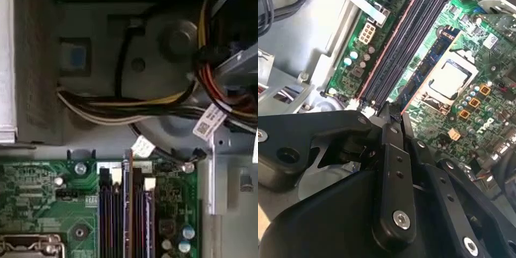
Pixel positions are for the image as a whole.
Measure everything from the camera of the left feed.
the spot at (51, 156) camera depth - 266 millimetres.
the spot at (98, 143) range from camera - 271 millimetres.
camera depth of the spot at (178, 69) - 279 millimetres.
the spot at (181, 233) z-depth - 259 millimetres.
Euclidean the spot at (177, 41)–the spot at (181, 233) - 132 millimetres.
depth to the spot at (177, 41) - 281 millimetres.
